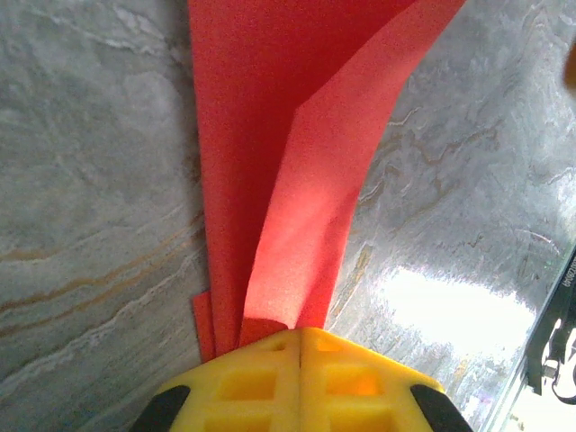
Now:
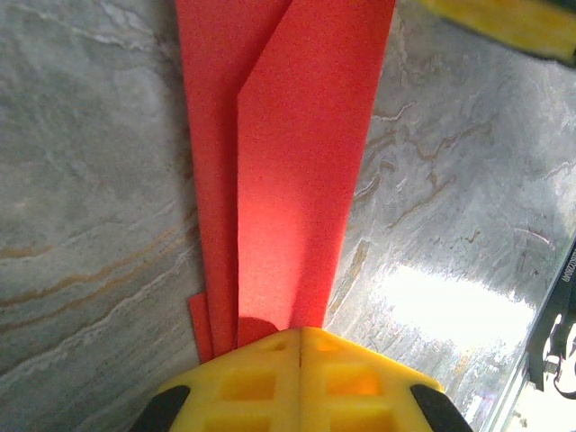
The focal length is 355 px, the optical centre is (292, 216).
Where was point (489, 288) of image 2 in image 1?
[490, 292]
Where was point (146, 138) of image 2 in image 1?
[154, 142]
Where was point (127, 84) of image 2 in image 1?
[137, 88]
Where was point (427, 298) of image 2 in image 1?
[428, 302]
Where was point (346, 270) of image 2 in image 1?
[349, 274]
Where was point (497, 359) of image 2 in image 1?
[496, 363]
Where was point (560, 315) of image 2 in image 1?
[559, 320]
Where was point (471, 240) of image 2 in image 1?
[473, 245]
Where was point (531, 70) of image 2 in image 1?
[537, 75]
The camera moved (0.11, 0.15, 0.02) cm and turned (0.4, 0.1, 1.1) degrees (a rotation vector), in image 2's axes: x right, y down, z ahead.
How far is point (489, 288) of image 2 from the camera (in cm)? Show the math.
In image 1: (490, 292)
Lens distortion: small
With the camera's turn undone = (490, 292) rotated by (-0.4, -0.1, -1.1) degrees = (491, 291)
Shift in y = 291 - 288 = 3 px, too small to triangulate
Depth ≈ 19.3 cm
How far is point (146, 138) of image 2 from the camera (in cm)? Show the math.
In image 1: (154, 142)
Lens distortion: small
With the camera's turn undone = (154, 142) rotated by (-0.4, -0.1, -1.1) degrees = (152, 147)
Shift in y = 147 - 138 = 9 px, too small to triangulate
Depth ≈ 6.1 cm
